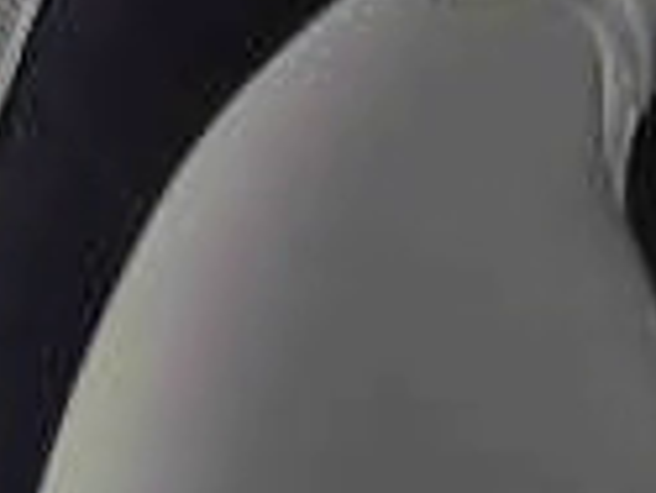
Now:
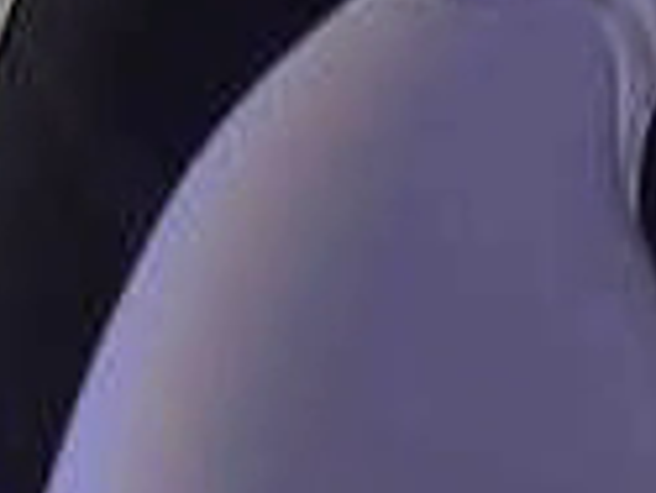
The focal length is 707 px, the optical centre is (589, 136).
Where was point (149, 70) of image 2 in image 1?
[162, 99]
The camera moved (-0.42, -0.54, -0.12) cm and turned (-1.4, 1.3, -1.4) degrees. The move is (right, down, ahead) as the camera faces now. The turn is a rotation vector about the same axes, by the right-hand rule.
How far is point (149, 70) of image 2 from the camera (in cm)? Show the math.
Match in image 1: (162, 99)
Lens distortion: too large to triangulate
Depth ≈ 100.4 cm
